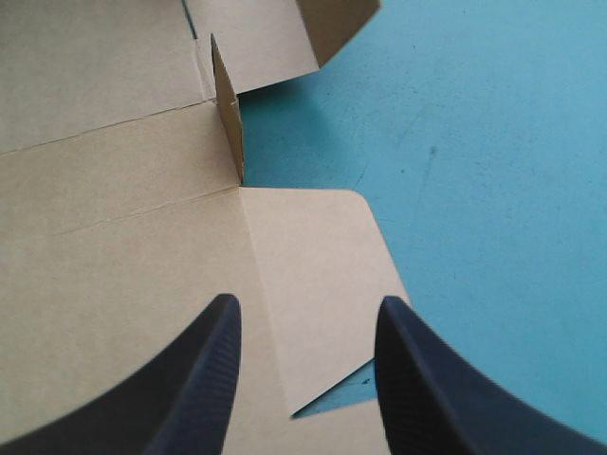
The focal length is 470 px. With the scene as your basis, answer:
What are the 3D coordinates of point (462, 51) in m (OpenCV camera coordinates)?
(0.169, -0.163, 0.500)

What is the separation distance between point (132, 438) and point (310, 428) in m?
0.262

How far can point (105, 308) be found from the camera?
0.340 m

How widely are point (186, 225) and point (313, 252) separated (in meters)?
0.106

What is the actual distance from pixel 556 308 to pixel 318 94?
0.279 metres

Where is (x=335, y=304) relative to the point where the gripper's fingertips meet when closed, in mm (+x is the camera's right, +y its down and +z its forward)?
(23, 41, 221)

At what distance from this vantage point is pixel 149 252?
14.41 inches

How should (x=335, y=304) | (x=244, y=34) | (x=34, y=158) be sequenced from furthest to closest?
1. (x=244, y=34)
2. (x=34, y=158)
3. (x=335, y=304)

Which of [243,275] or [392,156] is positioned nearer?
[243,275]

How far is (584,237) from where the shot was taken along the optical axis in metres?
0.375

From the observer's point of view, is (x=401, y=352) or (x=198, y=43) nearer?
(x=401, y=352)

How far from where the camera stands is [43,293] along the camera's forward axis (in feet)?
1.137

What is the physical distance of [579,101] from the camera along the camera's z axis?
459 millimetres

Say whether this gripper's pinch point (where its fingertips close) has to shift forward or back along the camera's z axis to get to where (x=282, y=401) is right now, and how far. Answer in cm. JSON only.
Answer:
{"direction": "forward", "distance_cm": 18.4}

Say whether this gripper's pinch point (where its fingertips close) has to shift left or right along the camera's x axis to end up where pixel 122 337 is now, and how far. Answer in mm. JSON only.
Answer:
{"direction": "left", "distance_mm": 126}

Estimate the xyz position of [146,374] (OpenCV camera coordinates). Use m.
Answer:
(-0.027, 0.029, 0.081)

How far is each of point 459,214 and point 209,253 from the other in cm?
20.5

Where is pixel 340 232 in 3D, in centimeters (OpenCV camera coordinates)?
(3.0, 2.2, 37.7)

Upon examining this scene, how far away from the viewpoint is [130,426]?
0.065m

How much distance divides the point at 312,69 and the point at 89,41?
0.243m

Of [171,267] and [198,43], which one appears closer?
[171,267]

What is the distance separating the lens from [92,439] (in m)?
0.061

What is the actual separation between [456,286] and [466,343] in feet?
0.139

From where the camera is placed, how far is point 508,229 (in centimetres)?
37.9

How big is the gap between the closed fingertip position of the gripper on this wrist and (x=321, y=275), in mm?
235

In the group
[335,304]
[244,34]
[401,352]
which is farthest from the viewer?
[244,34]

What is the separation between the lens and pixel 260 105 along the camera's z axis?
0.457 m
